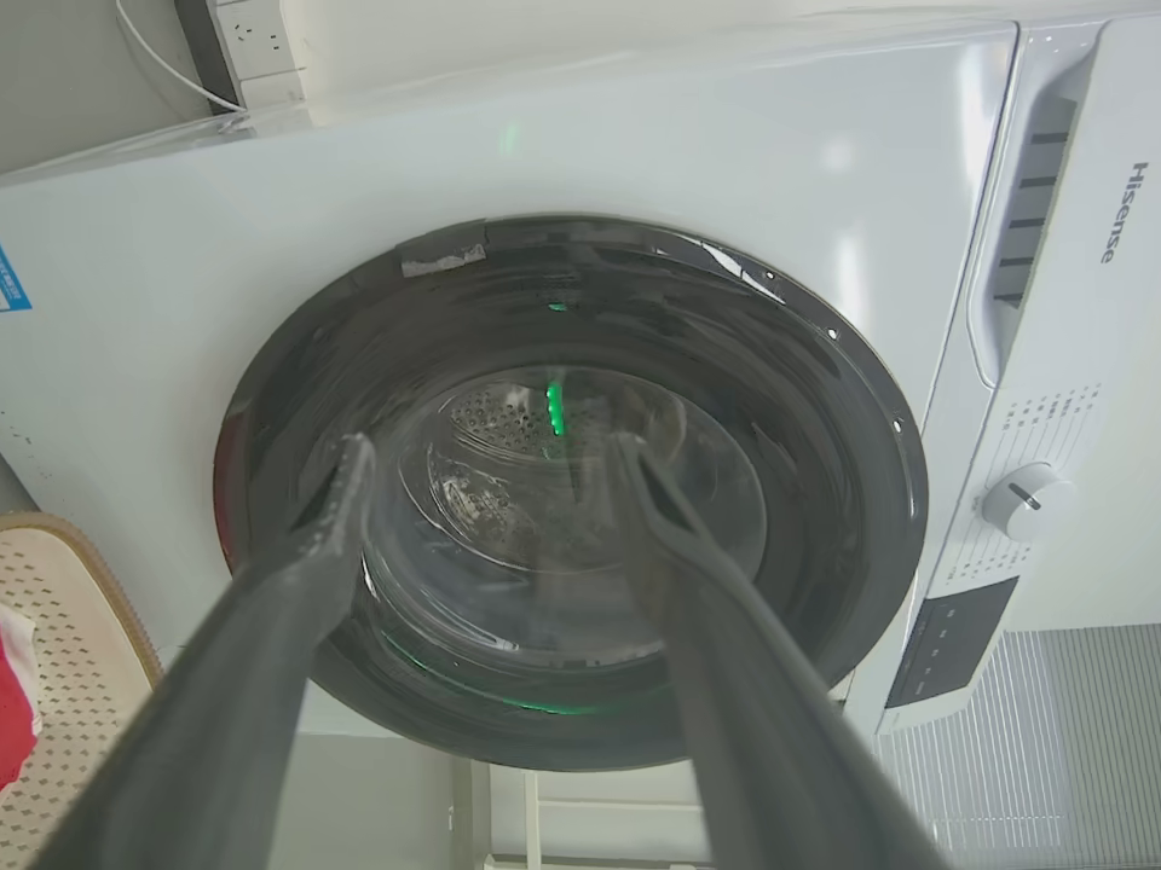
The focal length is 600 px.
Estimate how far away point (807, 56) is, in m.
0.28
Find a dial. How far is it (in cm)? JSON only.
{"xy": [1032, 499], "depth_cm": 41.2}
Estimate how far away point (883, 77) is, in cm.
27.9
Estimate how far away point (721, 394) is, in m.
0.37
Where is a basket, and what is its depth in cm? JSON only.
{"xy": [22, 560], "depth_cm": 43.9}
